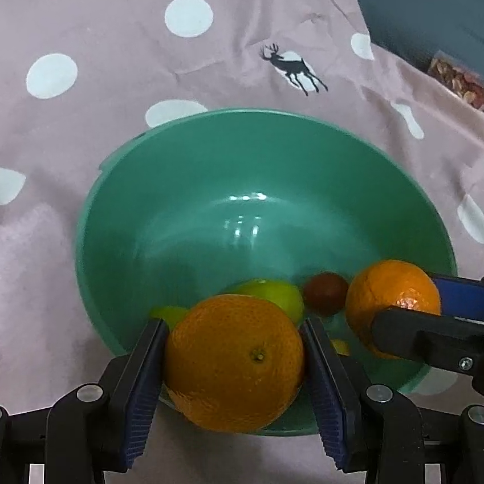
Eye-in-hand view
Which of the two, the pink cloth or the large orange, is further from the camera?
The pink cloth
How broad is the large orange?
42 mm
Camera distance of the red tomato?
216 mm
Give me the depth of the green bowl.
247 mm
